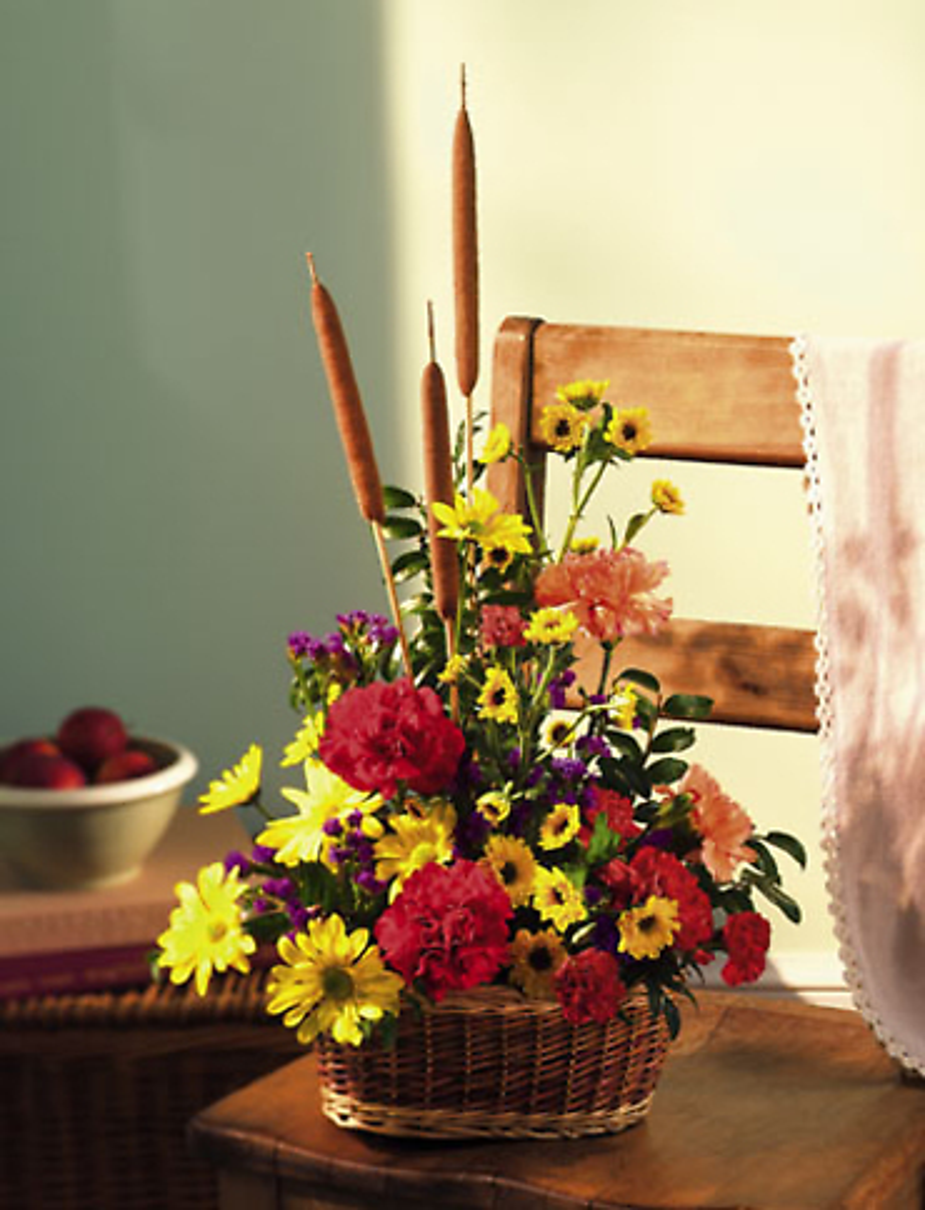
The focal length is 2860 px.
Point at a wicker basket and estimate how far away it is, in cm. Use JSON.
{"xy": [498, 1071], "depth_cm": 163.2}
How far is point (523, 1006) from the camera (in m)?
1.614
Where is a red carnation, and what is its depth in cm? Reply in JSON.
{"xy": [391, 738], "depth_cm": 155.5}
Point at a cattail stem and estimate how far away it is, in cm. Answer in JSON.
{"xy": [463, 258], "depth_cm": 160.6}
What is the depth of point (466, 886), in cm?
155.6
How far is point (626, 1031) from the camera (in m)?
1.651
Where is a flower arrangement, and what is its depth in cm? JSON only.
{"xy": [488, 753], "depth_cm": 162.8}
